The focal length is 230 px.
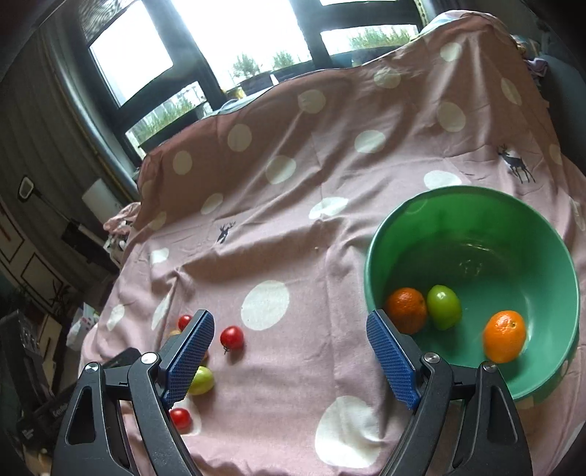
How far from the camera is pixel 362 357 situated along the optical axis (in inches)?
6.38

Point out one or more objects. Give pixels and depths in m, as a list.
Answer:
- green bowl (475, 191): 0.171 m
- green fruit (444, 307): 0.160 m

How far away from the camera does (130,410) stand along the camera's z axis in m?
0.20

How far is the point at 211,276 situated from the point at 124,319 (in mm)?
239

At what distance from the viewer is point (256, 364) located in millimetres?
224

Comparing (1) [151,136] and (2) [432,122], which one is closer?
(2) [432,122]

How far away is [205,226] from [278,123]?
296 millimetres

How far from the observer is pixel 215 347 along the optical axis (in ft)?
0.85

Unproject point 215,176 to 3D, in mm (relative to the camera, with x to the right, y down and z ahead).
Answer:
(-202, -197, 545)

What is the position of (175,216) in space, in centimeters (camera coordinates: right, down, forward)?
(-32.3, -9.8, 56.4)

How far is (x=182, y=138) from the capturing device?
1.743 ft

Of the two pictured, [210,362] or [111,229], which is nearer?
[210,362]

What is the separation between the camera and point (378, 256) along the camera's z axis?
0.18 m

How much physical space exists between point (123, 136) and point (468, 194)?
158.7 centimetres

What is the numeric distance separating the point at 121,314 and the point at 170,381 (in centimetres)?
45.6

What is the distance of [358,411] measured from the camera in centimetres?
13.5

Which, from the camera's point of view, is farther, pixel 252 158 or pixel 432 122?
pixel 252 158

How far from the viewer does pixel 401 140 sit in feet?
1.26
